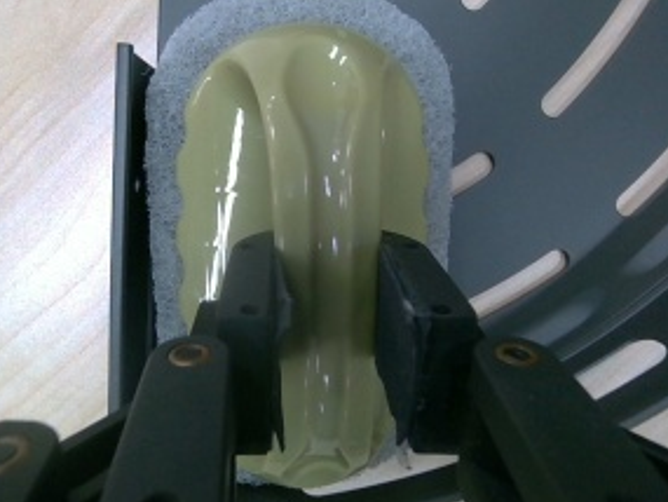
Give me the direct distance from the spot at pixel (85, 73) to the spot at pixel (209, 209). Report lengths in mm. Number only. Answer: 77
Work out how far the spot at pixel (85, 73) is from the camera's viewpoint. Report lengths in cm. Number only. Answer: 14.4
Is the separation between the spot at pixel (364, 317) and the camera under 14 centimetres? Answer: Yes
